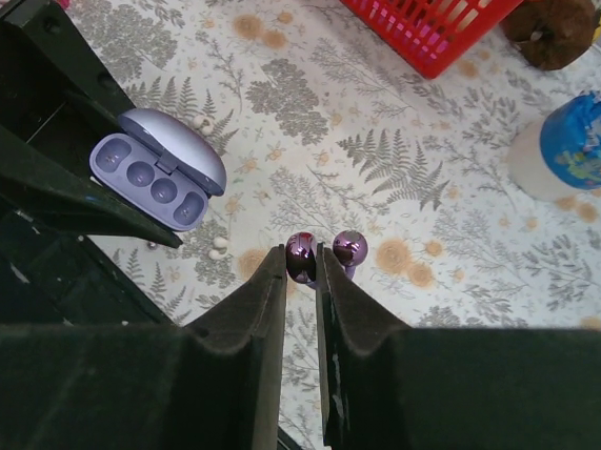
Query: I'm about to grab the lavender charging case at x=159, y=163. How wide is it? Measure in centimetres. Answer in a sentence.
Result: The real width of the lavender charging case at x=159, y=163 is roughly 5.7 centimetres.
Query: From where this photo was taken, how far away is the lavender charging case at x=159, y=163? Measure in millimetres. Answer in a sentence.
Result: Measured from the camera, the lavender charging case at x=159, y=163 is 215 millimetres away.
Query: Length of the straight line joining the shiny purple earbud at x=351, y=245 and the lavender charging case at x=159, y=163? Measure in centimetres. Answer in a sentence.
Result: Taking depth into account, the shiny purple earbud at x=351, y=245 and the lavender charging case at x=159, y=163 are 12.2 centimetres apart.
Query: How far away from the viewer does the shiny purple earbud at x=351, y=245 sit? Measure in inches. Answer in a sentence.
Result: The camera is separated from the shiny purple earbud at x=351, y=245 by 5.6 inches.
